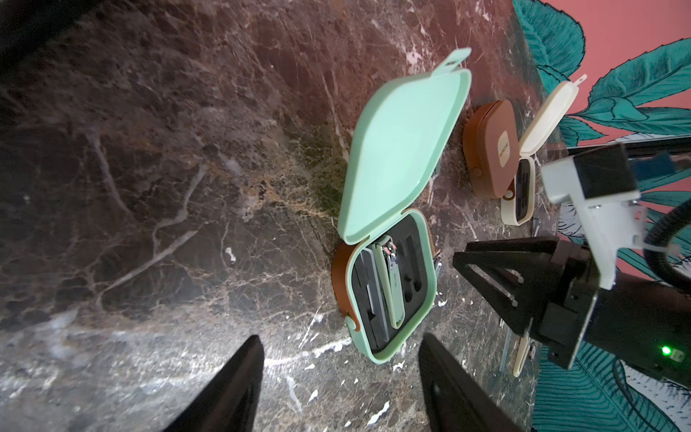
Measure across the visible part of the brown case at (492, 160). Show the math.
Real size ≈ 11.7 cm
Endpoints: (484, 105), (498, 197)
Apparent size = sqrt((498 - 484)^2 + (197 - 105)^2) = 93 px
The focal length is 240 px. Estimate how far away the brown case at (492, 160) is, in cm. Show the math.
Distance = focal length * real size / apparent size = 240 * 11.7 / 93 = 30.2 cm
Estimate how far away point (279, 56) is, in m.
0.158
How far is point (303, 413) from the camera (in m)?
0.184
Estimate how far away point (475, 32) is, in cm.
32.2
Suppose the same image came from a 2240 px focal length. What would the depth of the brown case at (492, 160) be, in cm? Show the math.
Distance = focal length * real size / apparent size = 2240 * 11.7 / 93 = 281.8 cm
